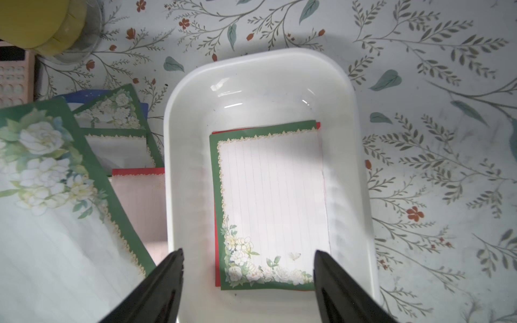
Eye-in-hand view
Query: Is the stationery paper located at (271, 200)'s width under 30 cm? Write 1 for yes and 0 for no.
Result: 1
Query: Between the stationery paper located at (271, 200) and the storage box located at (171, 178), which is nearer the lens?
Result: storage box
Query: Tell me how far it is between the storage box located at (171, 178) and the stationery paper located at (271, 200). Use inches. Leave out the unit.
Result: 4.2
